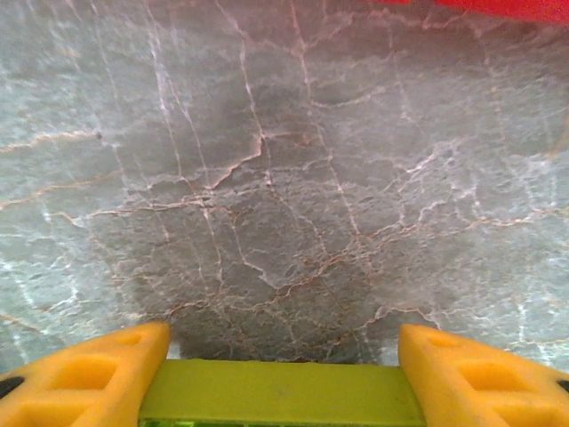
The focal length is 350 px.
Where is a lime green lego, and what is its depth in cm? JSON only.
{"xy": [192, 393], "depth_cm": 7.8}
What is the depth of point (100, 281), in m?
0.096
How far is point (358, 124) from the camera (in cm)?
8.8
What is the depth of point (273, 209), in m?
0.093
